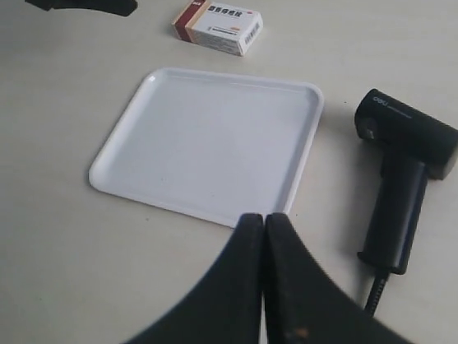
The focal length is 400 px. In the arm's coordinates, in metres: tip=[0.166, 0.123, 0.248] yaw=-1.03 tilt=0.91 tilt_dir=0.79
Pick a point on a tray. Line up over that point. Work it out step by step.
Tray: at (206, 142)
Spot straight below the gripper: (352, 322)
Error right in the picture ≈ -0.155 m
Error up in the picture ≈ 0.199 m
Picture right, in the arm's axes = (cos(yaw), sin(yaw)) = (cos(-1.03), sin(-1.03)) = (0.515, -0.857)
Picture up, in the arm's axes = (-sin(yaw), cos(yaw)) = (0.857, 0.515)
Move = error right × picture right + error up × picture up = -0.155 × (0.515, -0.857) + 0.199 × (0.857, 0.515) = (0.091, 0.235) m
Goal = tip + move = (0.166, 0.123) + (0.091, 0.235) = (0.257, 0.358) m
Length of the move = √(0.091² + 0.235²) = 0.252 m
Lined up to begin with (within 0.02 m)? 0.252 ≥ 0.02, so no
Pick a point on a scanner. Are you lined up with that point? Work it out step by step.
Scanner: at (407, 172)
Spot straight below the gripper: (352, 322)
Error right in the picture ≈ 0.063 m
Error up in the picture ≈ 0.118 m
Picture right, in the arm's axes = (cos(yaw), sin(yaw)) = (cos(-1.03), sin(-1.03)) = (0.515, -0.857)
Picture up, in the arm's axes = (-sin(yaw), cos(yaw)) = (0.857, 0.515)
Move = error right × picture right + error up × picture up = 0.063 × (0.515, -0.857) + 0.118 × (0.857, 0.515) = (0.134, 0.007) m
Goal = tip + move = (0.166, 0.123) + (0.134, 0.007) = (0.300, 0.130) m
Length of the move = √(0.134² + 0.007²) = 0.134 m
Lined up (within 0.02 m)? 0.134 ≥ 0.02, so no
